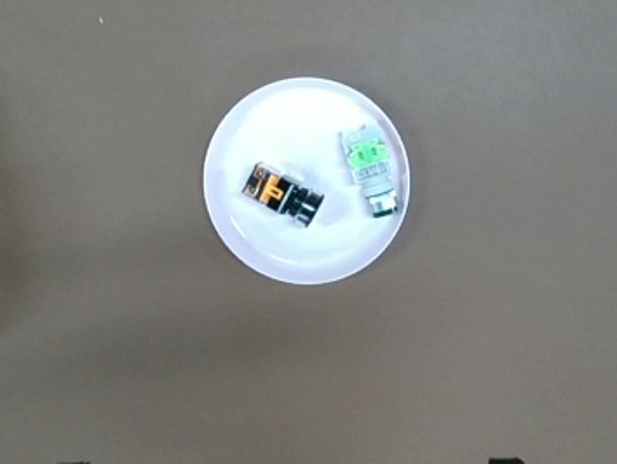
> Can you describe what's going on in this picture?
A round white plate sits on a plain grayish-brown surface, seen from above. On it lie two small devices that look like electrical parts, one black with orange details and the other pale with a bright green section. Small dark tips, probably parts of the gripper, just peek in at the bottom edge.
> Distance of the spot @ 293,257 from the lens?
62.8 centimeters
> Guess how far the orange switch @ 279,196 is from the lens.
58.6 centimeters
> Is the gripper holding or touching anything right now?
No, the gripper doesn't appear to be holding or touching anything.
